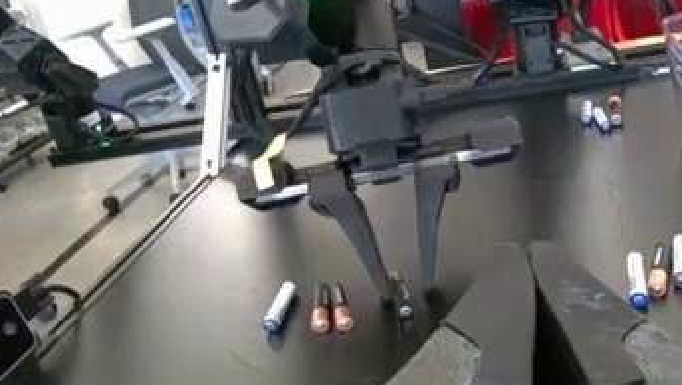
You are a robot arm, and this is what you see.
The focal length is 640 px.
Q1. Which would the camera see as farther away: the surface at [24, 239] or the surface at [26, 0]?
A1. the surface at [26, 0]

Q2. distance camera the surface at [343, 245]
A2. 19.6 inches

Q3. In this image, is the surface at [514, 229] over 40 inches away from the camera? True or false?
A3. false

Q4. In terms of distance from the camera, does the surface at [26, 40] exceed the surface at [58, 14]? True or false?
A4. false

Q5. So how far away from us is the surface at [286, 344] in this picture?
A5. 15.7 inches

